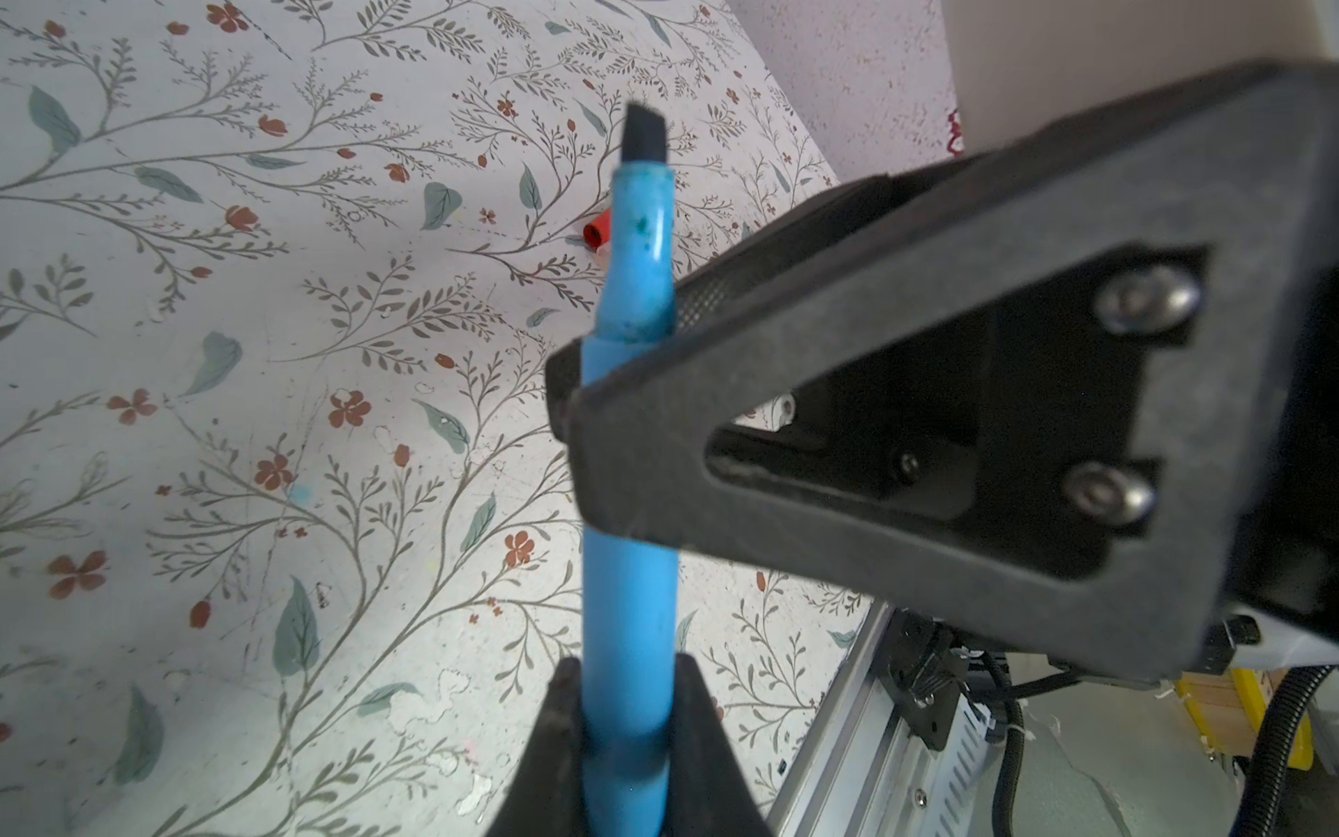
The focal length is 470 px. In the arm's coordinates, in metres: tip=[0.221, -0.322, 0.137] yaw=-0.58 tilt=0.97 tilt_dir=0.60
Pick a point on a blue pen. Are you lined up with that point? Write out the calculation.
Blue pen: pixel (630, 739)
Where the gripper would land, going straight down: (471, 654)
Gap right in the image ≈ -0.010 m, ignoring height (the point only appears right of the landing spot because of the viewpoint)
Gap up in the image ≈ -0.004 m
Image right, in the arm's axes = (cos(yaw), sin(yaw)) = (cos(-0.58), sin(-0.58)) = (0.836, -0.548)
Image up, in the arm's axes = (-sin(yaw), cos(yaw)) = (0.548, 0.836)
Move = gap right × image right + gap up × image up = -0.010 × (0.836, -0.548) + (-0.004) × (0.548, 0.836) = (-0.011, 0.002) m
New position = tip + move = (0.221, -0.322) + (-0.011, 0.002) = (0.210, -0.320) m
Length of the move = √((-0.011)² + 0.002²) = 0.011 m
Lined up (within 0.02 m)? 0.011 < 0.02, so yes
